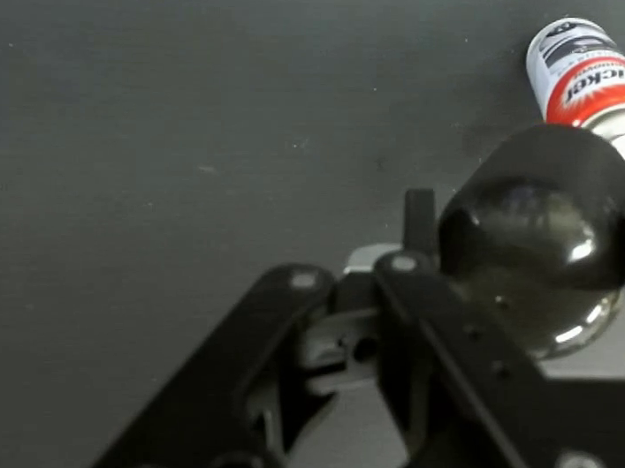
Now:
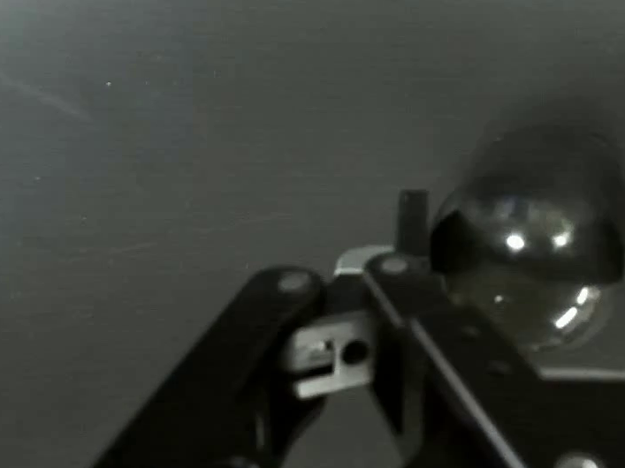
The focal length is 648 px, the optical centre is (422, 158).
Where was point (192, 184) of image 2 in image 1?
[68, 112]
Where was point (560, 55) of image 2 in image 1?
[295, 66]
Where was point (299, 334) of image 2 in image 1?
on the gripper
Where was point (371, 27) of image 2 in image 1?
[198, 39]
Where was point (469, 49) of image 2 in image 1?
[250, 57]
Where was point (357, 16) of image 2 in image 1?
[190, 32]
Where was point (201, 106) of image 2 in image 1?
[82, 66]
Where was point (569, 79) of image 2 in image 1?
[298, 78]
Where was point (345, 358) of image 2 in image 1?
on the gripper
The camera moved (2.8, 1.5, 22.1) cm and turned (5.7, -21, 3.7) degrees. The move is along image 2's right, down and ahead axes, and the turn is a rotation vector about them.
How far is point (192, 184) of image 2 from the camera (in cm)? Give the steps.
Match in image 1: (68, 112)
Lens distortion: small
Corrected for the turn = (68, 112) rotated by (-5.7, 21, -3.7) degrees = (335, 192)
Parallax in x = 335 - 192 = 143 px
Pixels from centre = 335 - 422 = -87 px
Depth = (focal length * move right - pixels from centre * move ahead) / parallax = (648 * 2.8 - (-87) * 22.1) / 143 = (1814.4 - (-1922.7)) / 143 = 3737.1 / 143 = 26.1 cm
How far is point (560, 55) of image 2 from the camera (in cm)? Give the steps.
Match in image 1: (295, 66)
Lens distortion: small
Corrected for the turn = (295, 66) rotated by (-5.7, 21, -3.7) degrees = (532, 133)
Parallax in y = 133 - 55 = 78 px
Pixels from centre = 133 - 158 = -25 px
Depth = (focal length * move down - pixels from centre * move ahead) / parallax = (648 * 1.5 - (-25) * 22.1) / 78 = (972 - (-552.5)) / 78 = 1524.5 / 78 = 19.5 cm
